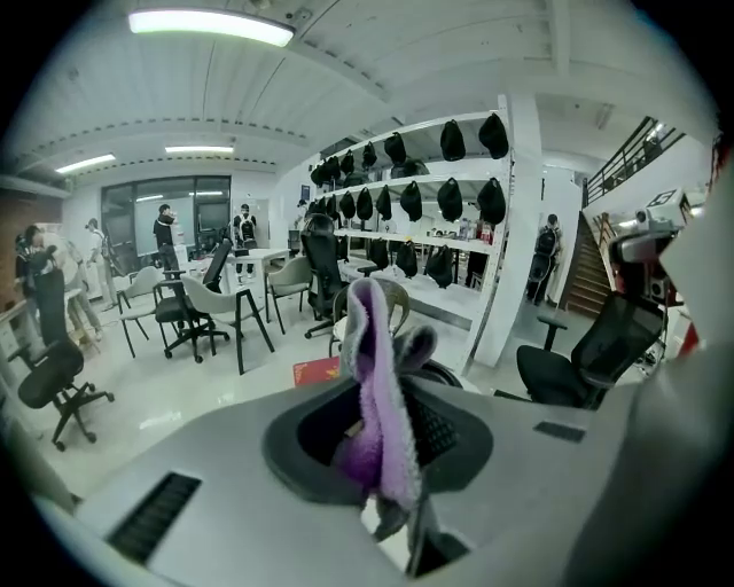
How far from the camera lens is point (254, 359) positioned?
1.270 metres

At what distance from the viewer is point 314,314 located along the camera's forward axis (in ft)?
6.669

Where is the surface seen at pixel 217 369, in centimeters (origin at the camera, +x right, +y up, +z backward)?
(-125.0, -64.6, -106.0)

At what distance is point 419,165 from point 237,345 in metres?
1.959

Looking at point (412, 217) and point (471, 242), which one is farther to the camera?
point (412, 217)

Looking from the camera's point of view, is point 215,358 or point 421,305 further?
point 421,305

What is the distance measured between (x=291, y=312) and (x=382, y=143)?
2.136 metres

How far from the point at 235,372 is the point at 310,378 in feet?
4.216

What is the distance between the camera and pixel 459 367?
113.7 centimetres

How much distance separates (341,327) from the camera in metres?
1.114

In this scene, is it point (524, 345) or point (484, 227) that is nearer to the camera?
point (524, 345)

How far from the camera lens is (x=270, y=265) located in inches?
168.01

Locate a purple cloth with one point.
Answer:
[375,377]

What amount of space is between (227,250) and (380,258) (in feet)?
4.349

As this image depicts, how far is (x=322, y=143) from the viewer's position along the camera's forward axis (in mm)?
2626

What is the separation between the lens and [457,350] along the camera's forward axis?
4.477 feet

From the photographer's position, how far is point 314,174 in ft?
5.651

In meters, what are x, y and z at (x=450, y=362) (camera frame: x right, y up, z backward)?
(0.625, -0.567, -1.227)
